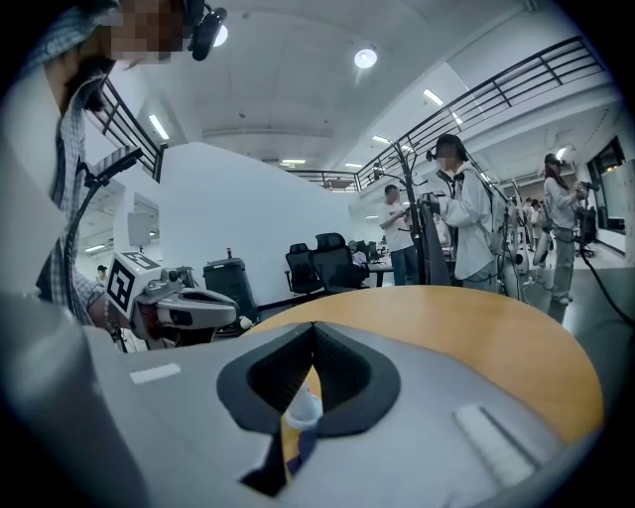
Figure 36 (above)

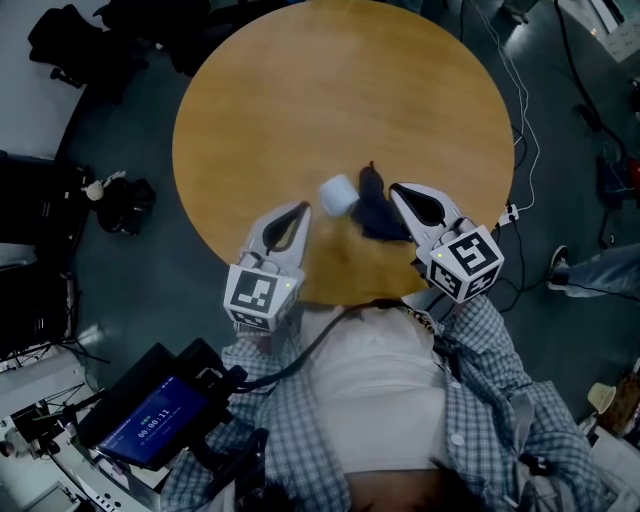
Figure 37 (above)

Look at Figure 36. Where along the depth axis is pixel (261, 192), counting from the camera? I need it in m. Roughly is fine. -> 2.4 m
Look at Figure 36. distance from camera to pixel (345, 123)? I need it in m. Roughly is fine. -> 3.8 m
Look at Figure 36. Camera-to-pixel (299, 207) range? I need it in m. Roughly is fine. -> 2.7 m
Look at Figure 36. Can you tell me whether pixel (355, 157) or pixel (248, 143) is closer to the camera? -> pixel (248, 143)
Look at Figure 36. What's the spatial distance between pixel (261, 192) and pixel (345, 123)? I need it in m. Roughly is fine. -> 3.7 m
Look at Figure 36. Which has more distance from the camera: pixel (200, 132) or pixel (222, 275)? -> pixel (200, 132)
